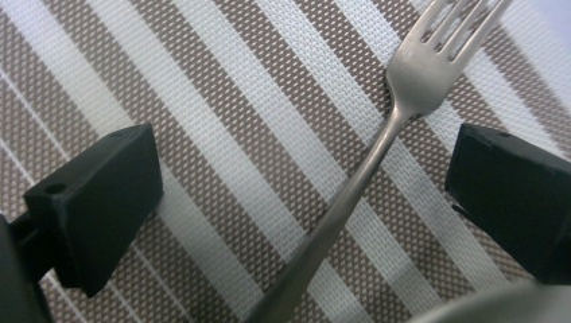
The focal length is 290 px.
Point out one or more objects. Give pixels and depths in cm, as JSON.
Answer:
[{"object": "fork", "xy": [376, 155], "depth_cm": 9.7}, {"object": "striped placemat", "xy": [202, 101], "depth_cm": 9.6}]

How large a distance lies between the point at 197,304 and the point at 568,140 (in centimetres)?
14.3

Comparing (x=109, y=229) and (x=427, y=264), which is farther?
(x=427, y=264)

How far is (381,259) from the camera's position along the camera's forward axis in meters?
0.10

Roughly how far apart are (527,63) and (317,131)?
83 mm

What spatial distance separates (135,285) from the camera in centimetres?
9.0

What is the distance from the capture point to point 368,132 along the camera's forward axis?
3.93 inches

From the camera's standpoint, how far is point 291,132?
0.10m

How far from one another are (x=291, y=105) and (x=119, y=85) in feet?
0.18

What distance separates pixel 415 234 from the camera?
99 mm

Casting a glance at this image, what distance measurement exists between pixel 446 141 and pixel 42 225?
0.11 meters

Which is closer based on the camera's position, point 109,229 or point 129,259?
point 109,229

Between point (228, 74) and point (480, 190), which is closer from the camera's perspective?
point (480, 190)

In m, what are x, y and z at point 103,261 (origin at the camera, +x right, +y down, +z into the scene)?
(-0.038, 0.021, 0.060)

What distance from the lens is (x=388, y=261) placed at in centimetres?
9.7

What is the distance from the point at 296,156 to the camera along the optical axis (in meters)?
0.10

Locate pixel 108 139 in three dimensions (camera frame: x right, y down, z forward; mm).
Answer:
(-43, -5, 71)

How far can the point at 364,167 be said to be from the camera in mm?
97
